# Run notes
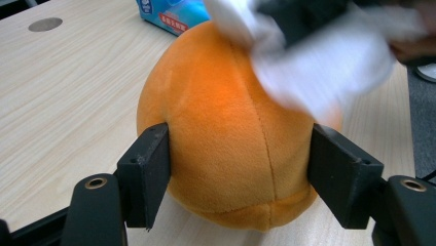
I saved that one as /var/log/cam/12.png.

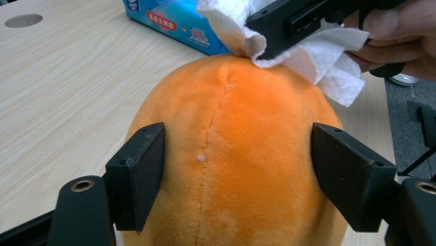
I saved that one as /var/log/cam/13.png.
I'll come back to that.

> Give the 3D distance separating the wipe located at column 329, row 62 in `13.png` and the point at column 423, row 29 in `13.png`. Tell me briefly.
Roughly 5.9cm.
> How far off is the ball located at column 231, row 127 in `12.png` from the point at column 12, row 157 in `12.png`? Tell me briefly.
Somewhere around 22.1cm.
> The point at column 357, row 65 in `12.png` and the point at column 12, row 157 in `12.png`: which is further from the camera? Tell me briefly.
The point at column 12, row 157 in `12.png` is deeper.
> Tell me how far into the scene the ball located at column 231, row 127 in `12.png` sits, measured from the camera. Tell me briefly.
It's about 7.9cm away.
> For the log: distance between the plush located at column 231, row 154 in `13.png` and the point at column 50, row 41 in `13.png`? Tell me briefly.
Roughly 35.0cm in a straight line.
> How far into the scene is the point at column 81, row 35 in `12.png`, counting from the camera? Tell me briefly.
The camera is 33.3cm from the point at column 81, row 35 in `12.png`.
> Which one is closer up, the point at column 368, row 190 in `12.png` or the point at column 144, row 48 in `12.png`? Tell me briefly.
The point at column 368, row 190 in `12.png`, it seems.
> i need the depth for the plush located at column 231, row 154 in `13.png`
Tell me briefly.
The plush located at column 231, row 154 in `13.png` sits about 7.6cm away.
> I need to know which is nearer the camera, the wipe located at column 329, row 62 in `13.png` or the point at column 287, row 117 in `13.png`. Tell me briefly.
The point at column 287, row 117 in `13.png` is nearer the lens.
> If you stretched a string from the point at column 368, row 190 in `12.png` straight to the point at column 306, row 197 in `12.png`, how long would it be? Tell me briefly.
About 3.0cm apart.
